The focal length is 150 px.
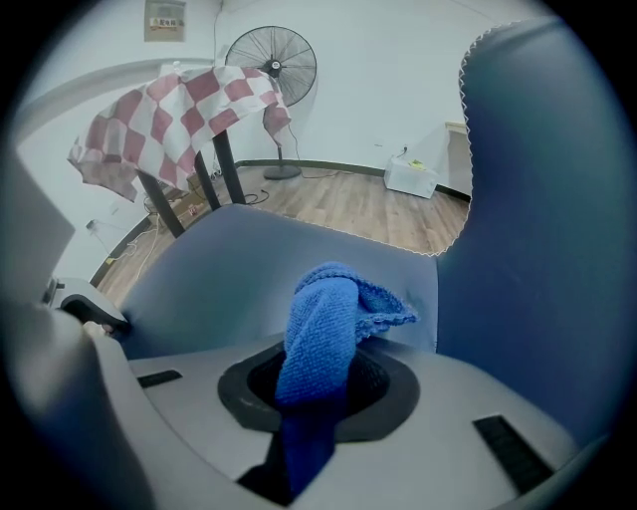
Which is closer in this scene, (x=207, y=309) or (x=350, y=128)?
(x=207, y=309)

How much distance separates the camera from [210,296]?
0.463ft

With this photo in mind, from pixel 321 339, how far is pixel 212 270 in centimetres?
17.0

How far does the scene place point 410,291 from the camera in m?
0.148

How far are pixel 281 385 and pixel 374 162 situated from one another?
1.889 metres

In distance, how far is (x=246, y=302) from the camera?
0.140 m

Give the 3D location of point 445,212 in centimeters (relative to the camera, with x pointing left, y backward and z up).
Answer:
(-113.2, -112.3, 39.0)

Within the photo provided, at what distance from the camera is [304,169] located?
1.616m

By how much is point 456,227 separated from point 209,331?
1527 mm

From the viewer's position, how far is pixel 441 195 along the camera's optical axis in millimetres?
1368

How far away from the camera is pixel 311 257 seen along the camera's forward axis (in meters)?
0.181

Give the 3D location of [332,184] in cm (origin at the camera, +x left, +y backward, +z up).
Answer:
(-10.3, -133.3, 66.1)

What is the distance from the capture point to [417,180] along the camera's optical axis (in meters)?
1.171

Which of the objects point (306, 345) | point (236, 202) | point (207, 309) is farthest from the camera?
point (236, 202)

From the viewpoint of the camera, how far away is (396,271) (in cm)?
16.6

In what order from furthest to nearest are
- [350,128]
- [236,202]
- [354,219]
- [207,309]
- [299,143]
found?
1. [299,143]
2. [350,128]
3. [354,219]
4. [236,202]
5. [207,309]

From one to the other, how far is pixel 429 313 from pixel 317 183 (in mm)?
1429

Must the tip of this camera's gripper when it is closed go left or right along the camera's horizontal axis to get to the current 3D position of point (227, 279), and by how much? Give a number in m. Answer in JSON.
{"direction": "left", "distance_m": 0.103}

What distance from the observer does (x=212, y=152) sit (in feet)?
4.507

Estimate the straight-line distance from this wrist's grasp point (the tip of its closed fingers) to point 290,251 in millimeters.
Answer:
104

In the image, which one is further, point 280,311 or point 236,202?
point 236,202

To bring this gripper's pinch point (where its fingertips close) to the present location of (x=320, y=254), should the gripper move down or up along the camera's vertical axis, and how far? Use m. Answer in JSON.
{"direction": "up", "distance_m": 0.054}

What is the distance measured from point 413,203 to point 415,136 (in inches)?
29.42

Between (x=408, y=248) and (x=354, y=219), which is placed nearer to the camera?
(x=408, y=248)

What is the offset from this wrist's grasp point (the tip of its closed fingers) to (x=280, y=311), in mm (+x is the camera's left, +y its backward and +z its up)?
(34, -32, -2)

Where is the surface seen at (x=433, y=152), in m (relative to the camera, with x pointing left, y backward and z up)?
(-1.168, -1.176, 1.072)

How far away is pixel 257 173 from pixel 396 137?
5.192 ft
